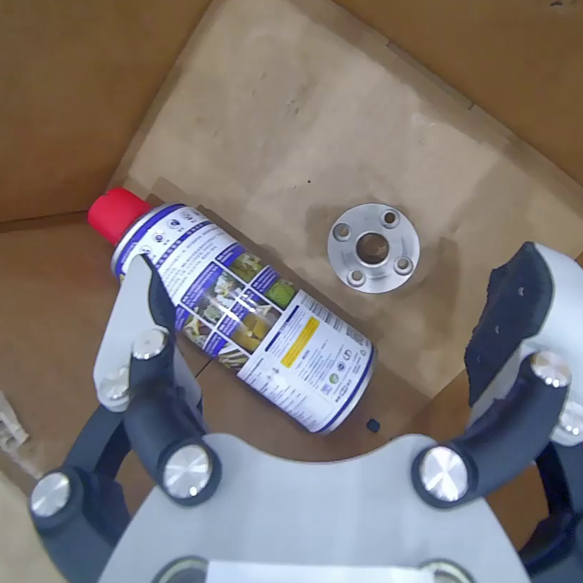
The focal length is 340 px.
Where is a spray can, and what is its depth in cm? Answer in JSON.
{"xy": [281, 341], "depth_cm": 18.3}
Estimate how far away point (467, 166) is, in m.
0.209
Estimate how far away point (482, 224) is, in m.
0.214
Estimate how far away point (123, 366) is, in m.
0.081
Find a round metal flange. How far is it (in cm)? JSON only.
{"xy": [372, 243], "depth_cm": 20.8}
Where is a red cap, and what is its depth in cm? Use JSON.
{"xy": [117, 209], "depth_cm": 20.1}
